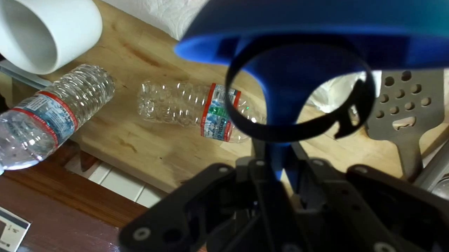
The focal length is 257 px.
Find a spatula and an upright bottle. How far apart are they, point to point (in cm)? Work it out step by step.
Spatula: pixel (422, 114), depth: about 32.4 cm
Upright bottle: pixel (52, 111), depth: about 29.2 cm
Offset across the image: about 44.3 cm
Depth offset = 32.4 - 29.2 = 3.2 cm
Distance = sqrt(offset across the image^2 + depth offset^2) = sqrt(44.3^2 + 3.2^2) = 44.4 cm
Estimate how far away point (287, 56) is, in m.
0.11
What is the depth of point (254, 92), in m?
0.36
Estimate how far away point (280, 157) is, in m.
0.15
